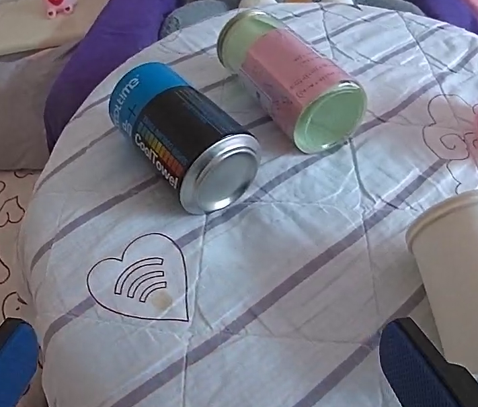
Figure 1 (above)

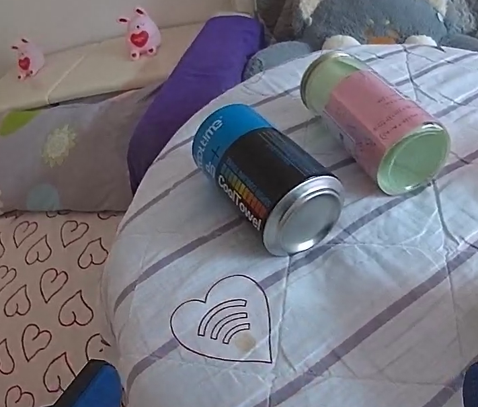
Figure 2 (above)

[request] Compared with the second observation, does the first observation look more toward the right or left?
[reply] Right
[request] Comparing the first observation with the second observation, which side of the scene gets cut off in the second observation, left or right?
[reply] Right
